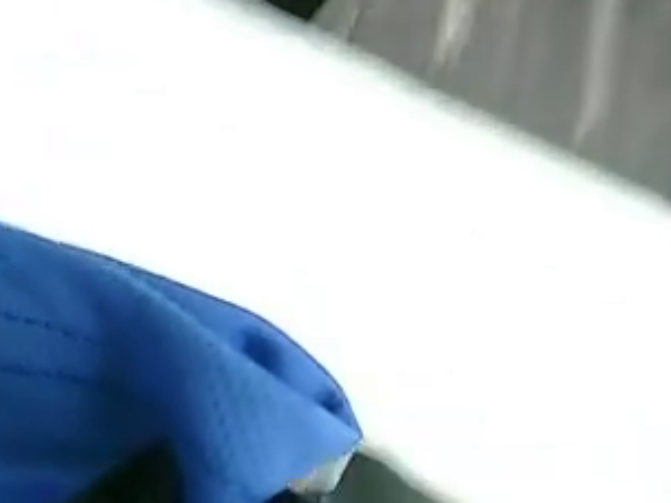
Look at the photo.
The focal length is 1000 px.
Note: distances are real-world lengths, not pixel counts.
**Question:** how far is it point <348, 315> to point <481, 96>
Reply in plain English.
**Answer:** Looks like 48.4 inches.

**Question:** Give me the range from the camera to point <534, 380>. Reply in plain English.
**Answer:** About 13.6 inches.

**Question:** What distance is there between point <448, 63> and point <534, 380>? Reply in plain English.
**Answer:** About 47.5 inches apart.

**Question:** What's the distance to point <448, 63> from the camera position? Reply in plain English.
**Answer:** Roughly 59.3 inches.

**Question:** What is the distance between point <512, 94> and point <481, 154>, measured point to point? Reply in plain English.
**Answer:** Roughly 47.0 inches in a straight line.

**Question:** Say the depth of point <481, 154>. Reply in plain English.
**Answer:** Close to 14.7 inches.

